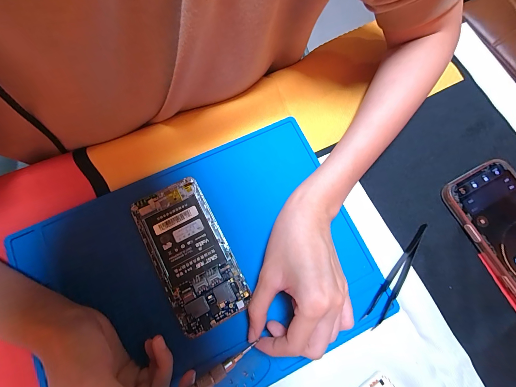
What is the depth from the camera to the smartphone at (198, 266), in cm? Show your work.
Edges: (157, 192), (221, 322)
Actual span parallel to the image plane ≈ 14.3 cm
Span in pixels = √((221 − 157)² + (322 − 192)²) = 145 px
Focal length ≈ 250 px
Depth = focal length × actual span ÷ span in pixels = 250 × 14.3 ÷ 145 = 24.7 cm
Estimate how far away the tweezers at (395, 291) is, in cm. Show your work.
Edges: (422, 224), (366, 317)
Actual span parallel to the image plane ≈ 10.7 cm
Span in pixels = √((422 − 366)² + (317 − 224)²) = 109 px
Depth = focal length × actual span ÷ span in pixels = 250 × 10.7 ÷ 109 = 24.5 cm
